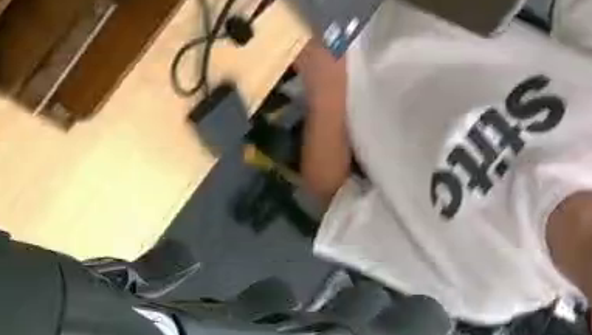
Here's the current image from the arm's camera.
Question: How far away does point 355,100 sit from the point where this was shot? Answer in a sentence.
Answer: The z-distance from the camera to point 355,100 is 102.3 centimetres.

Question: point 391,82 further than 40 centimetres from cam
(yes/no)
Answer: Yes

Question: How far back from the lens is point 394,160? Answer in a sentence.
Answer: Point 394,160 lies at roughly 101.5 centimetres from the camera.

Question: What distance separates point 529,58 from the camera? Answer in a sentence.
Answer: In camera coordinates, point 529,58 has a depth of 92.4 centimetres.

Question: Could you estimate how far point 420,149 is from the camera? Answer in a sentence.
Answer: The depth at point 420,149 is 99.3 centimetres.

Question: distance from camera to point 442,258? Answer in a sentence.
Answer: Point 442,258 has a depth from the camera of 100.9 centimetres.

Question: Looking at this photo, what's the depth of point 377,230? Answer in a sentence.
Answer: The depth of point 377,230 is 105.6 centimetres.

